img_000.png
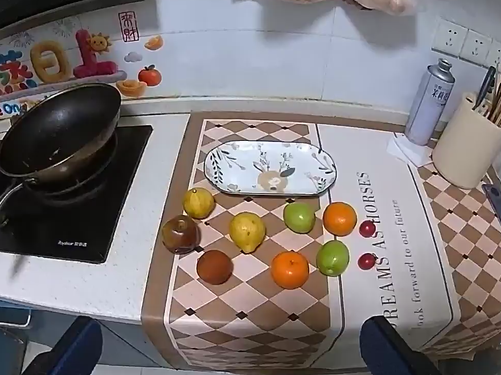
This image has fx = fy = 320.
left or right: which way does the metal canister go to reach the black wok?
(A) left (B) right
A
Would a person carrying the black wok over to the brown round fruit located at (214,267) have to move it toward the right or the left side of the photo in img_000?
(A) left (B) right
B
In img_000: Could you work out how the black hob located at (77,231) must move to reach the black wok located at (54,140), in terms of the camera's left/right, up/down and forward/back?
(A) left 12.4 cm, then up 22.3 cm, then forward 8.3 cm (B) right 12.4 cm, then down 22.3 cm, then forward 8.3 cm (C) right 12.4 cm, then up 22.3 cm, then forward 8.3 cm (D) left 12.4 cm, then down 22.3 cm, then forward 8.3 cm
A
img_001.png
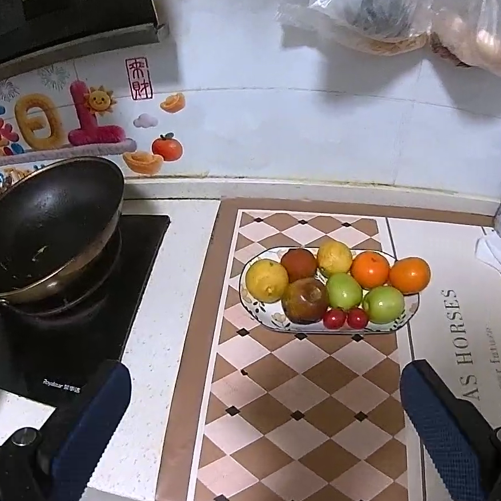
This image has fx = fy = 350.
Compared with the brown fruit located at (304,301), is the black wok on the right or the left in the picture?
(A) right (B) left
B
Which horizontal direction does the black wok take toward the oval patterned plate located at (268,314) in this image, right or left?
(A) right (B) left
A
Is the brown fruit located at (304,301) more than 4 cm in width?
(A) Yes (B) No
A
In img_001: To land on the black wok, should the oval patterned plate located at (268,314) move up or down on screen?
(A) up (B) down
A
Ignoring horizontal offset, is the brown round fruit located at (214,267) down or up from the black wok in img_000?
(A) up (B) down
B
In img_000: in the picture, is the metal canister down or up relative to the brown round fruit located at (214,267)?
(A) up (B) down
A
